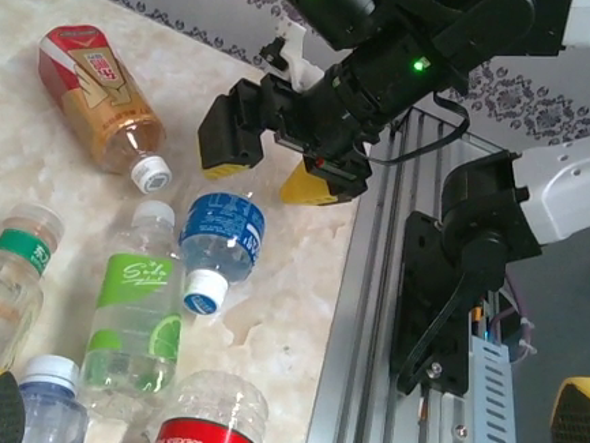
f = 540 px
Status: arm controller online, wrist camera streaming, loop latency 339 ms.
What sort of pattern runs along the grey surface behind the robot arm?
Dark ornate floral pattern

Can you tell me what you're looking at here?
A black robot gripper with yellow-tipped fingers is reaching over a blue-labelled bottle on a pale marbled surface, with several other plastic drink bottles nearby.

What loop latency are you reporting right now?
339 ms

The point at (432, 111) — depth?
74.1 cm

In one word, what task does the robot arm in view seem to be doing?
Grasping

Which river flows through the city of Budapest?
The Danube

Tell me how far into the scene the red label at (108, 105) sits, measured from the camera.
44.4 cm

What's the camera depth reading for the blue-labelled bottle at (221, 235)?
40.2 cm

